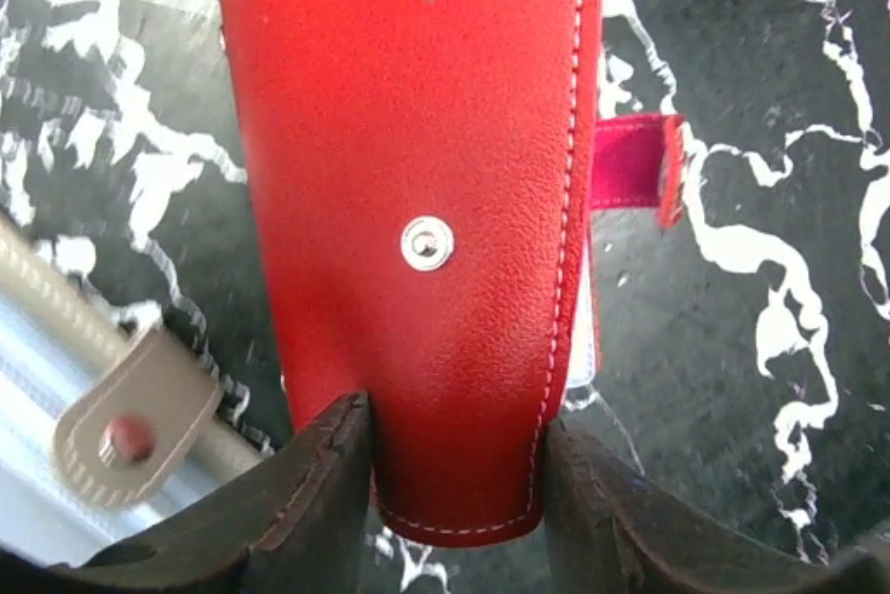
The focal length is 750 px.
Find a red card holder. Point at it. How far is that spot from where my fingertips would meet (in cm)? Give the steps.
Where the fingertips would meet: at (453, 419), depth ≈ 14.9 cm
Red card holder: at (420, 202), depth ≈ 12.1 cm
Ahead = object depth - fingertip depth = 12.1 - 14.9 = -2.8 cm
Right of the fingertips ≈ -0.5 cm
Down from the fingertips ≈ -3.8 cm
Total distance = √(ahead² + right² + down²) = √((-2.8)² + (-0.5)² + (-3.8)²) = 4.7 cm
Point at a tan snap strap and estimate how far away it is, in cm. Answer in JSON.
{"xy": [160, 410], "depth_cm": 14.7}
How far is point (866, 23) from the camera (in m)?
0.188
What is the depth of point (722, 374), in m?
0.205
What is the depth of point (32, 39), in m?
0.152
